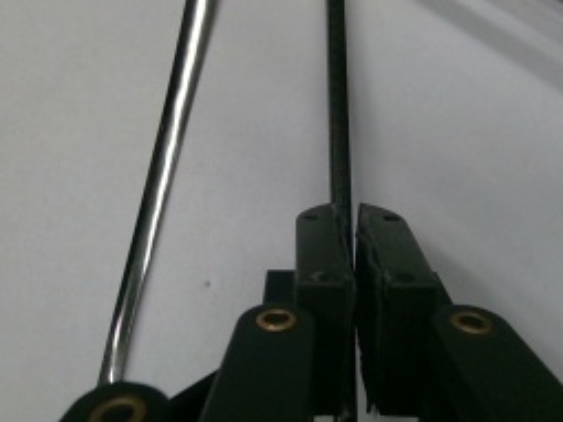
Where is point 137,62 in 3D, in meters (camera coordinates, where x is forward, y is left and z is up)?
(0.156, 0.046, 0.048)

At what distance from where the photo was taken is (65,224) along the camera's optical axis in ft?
0.446

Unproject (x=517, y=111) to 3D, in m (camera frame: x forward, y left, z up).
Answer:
(0.135, -0.068, 0.029)

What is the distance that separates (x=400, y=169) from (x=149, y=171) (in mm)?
72

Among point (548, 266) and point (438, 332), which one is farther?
point (548, 266)

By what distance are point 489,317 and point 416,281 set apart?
1.2 cm

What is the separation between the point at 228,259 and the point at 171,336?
0.078ft

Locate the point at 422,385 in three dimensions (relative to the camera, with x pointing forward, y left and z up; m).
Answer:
(0.073, -0.022, -0.027)

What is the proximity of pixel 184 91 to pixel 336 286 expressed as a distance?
0.098 m

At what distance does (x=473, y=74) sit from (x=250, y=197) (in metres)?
0.076

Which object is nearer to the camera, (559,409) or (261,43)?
(559,409)

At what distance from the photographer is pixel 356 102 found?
14.2cm

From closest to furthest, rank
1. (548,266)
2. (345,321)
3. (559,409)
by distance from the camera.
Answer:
1. (559,409)
2. (345,321)
3. (548,266)

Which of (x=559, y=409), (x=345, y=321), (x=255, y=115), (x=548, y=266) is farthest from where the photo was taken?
(x=255, y=115)

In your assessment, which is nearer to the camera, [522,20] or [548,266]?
[548,266]

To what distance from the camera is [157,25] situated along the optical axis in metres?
0.161

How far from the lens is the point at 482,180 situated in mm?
128

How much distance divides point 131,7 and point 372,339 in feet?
0.467

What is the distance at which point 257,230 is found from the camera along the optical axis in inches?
5.09

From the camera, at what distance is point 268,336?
0.066m

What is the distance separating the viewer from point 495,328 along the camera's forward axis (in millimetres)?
67

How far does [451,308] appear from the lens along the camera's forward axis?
7.1 cm

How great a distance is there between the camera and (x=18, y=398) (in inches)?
4.67
